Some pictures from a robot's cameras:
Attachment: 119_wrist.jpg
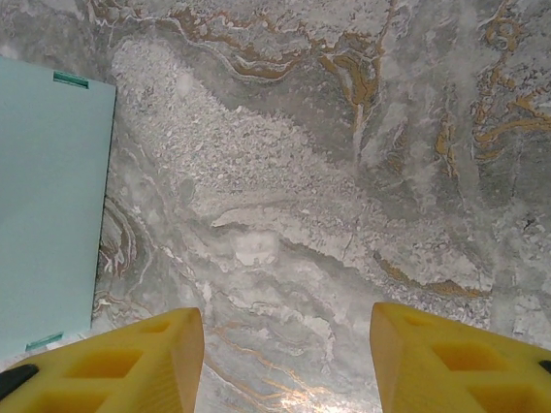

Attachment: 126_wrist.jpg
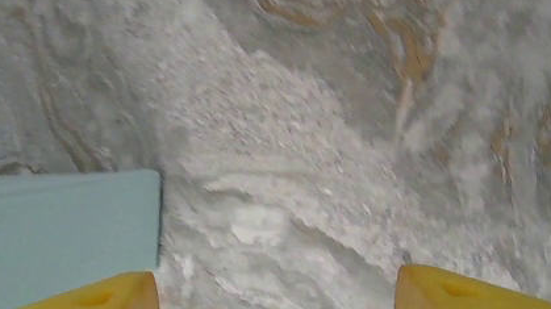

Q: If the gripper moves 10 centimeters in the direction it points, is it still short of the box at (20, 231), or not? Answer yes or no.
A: no
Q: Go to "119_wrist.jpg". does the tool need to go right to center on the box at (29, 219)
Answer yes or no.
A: no
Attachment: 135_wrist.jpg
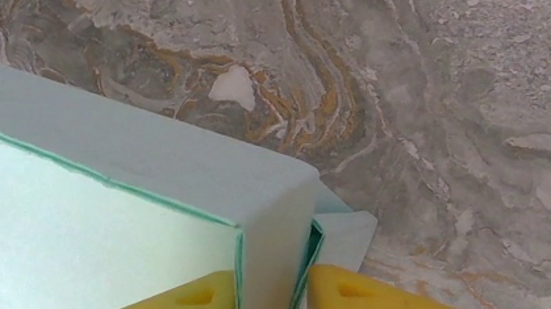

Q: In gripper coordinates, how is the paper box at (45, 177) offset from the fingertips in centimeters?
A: left by 5 centimeters; up by 1 centimeter; forward by 2 centimeters
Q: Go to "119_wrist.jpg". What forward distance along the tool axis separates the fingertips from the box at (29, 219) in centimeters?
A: approximately 10 centimeters
